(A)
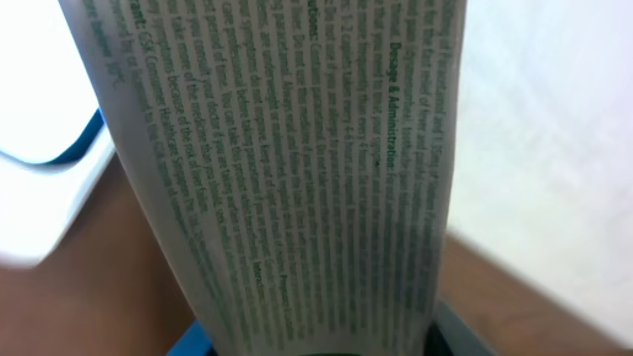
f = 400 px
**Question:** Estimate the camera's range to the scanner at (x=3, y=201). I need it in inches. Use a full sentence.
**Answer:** Along the camera's viewing axis, the scanner at (x=3, y=201) is 7.4 inches out.

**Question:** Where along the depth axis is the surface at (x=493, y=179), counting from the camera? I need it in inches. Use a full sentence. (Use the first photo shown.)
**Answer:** Relative to the camera, the surface at (x=493, y=179) sits at a depth of 12.2 inches.

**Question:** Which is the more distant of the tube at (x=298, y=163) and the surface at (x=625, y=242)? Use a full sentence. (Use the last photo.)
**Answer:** Out of the tube at (x=298, y=163) and the surface at (x=625, y=242), the one further from the camera is the surface at (x=625, y=242).

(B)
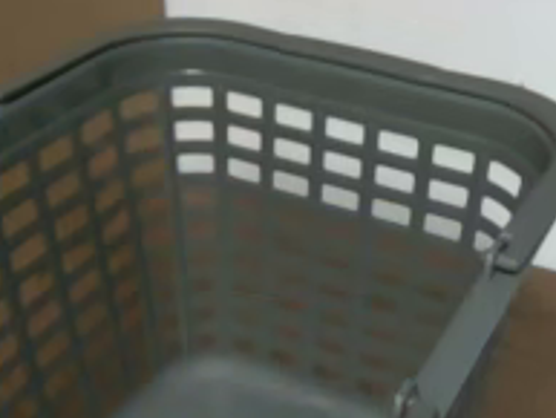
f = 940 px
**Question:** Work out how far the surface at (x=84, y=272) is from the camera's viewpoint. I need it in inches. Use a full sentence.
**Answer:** From the viewpoint of this photo, the surface at (x=84, y=272) is 23.3 inches away.

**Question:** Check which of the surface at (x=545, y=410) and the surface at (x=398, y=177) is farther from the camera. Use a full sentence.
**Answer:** Of the pair the surface at (x=545, y=410) and the surface at (x=398, y=177), the one farther out is the surface at (x=545, y=410).

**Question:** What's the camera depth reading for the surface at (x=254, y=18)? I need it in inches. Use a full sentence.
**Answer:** The distance between the lens and the surface at (x=254, y=18) is 34.9 inches.

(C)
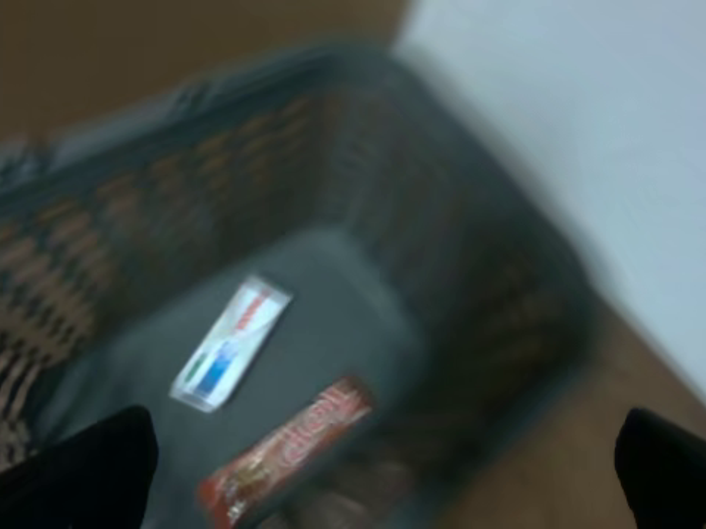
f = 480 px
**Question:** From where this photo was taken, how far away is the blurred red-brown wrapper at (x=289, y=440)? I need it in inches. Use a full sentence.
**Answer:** Looking through the camera, the blurred red-brown wrapper at (x=289, y=440) is about 18.0 inches away.

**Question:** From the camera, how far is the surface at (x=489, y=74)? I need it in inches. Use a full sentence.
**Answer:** The camera's distance to the surface at (x=489, y=74) comes out to 24.7 inches.

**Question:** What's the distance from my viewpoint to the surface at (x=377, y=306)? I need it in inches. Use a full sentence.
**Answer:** Relative to the camera, the surface at (x=377, y=306) sits at a depth of 21.3 inches.

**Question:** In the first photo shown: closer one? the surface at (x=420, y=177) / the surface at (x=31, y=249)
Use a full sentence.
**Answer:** Out of the surface at (x=420, y=177) and the surface at (x=31, y=249), closest to the camera is the surface at (x=420, y=177).

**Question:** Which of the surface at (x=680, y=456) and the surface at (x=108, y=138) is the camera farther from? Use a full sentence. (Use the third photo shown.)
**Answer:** Between the surface at (x=680, y=456) and the surface at (x=108, y=138), the object deeper in the scene is the surface at (x=108, y=138).

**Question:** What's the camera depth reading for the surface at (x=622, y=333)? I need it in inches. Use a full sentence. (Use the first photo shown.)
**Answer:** As far as I can tell, the surface at (x=622, y=333) is 22.3 inches from the camera.

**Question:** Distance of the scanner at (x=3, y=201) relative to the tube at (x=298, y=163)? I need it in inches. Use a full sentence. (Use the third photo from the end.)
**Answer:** The direct distance between the tube at (x=298, y=163) and the scanner at (x=3, y=201) works out to 7.6 inches.

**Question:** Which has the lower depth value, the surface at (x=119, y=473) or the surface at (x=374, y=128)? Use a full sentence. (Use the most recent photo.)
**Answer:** Of the surface at (x=119, y=473) and the surface at (x=374, y=128), the lower depth value goes to the surface at (x=119, y=473).

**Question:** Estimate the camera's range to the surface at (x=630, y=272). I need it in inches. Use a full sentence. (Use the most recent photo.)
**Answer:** From where the picture was taken, the surface at (x=630, y=272) is about 23.5 inches away.

